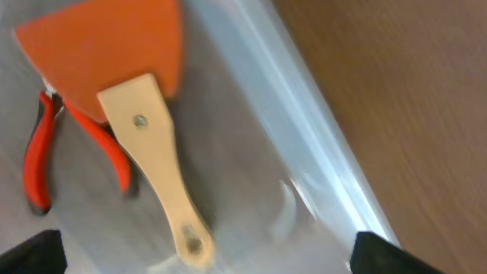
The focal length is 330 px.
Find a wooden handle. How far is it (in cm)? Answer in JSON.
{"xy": [132, 102], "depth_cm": 19.3}
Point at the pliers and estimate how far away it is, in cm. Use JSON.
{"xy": [52, 104], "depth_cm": 20.9}
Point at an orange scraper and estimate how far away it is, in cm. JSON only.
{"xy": [103, 45], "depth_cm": 19.4}
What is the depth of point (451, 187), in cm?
22.7
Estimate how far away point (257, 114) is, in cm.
21.8
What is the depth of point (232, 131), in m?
0.220
